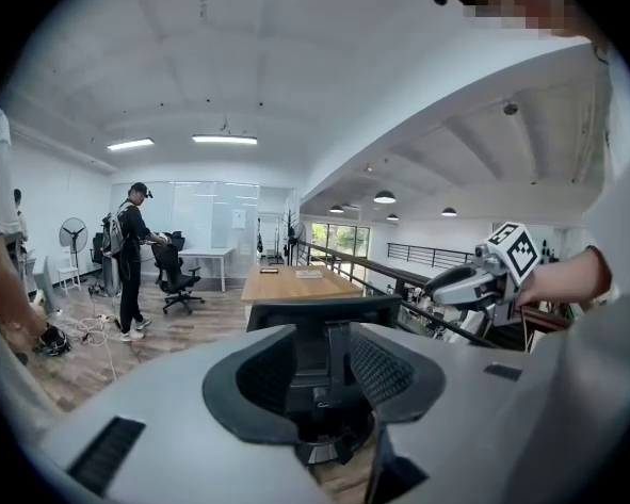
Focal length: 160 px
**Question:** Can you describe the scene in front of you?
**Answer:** You are in a bright, white-walled upper-floor room with a wood-look floor, desks and black office chairs. A person in dark clothes and a cap stands on the left near a chair, with loose cables on the floor nearby. On the right, an arm holds a device with a marker cube, and a railing overlooks a lower area.

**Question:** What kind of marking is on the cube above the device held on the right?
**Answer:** A black and white square fiducial pattern

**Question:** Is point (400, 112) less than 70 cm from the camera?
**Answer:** nope

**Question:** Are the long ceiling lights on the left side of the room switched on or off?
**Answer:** The long ceiling lights are switched on.

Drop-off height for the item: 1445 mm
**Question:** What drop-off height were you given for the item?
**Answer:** The drop-off height given is 1445 mm.

